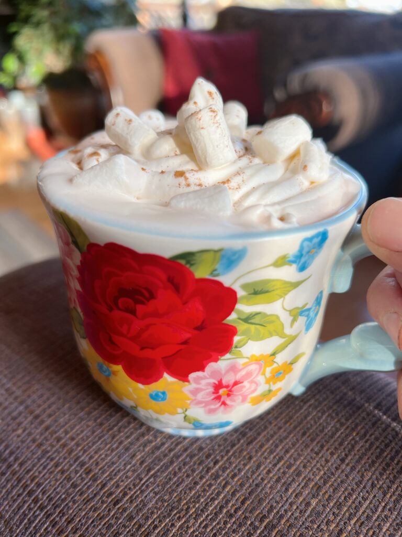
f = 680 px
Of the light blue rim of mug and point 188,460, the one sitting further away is point 188,460.
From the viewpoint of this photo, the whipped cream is 235 mm away.
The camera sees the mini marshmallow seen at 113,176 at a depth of 222 mm.
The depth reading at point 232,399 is 246 mm.
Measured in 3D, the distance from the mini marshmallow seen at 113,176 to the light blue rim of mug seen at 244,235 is 50 mm.
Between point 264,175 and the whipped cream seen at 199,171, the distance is 22 mm.
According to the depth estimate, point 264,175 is 232 mm from the camera.
